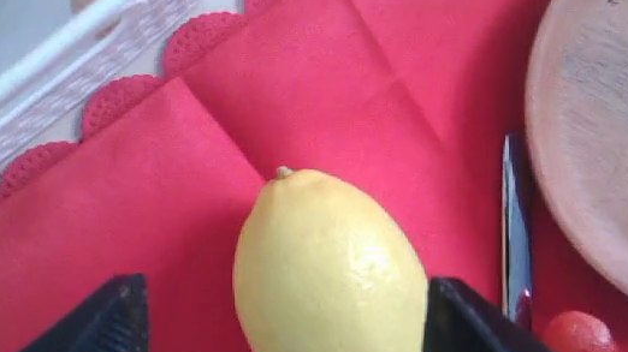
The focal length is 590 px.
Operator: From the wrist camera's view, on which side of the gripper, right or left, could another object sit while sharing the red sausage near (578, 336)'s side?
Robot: right
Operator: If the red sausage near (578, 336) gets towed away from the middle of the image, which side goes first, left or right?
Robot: right
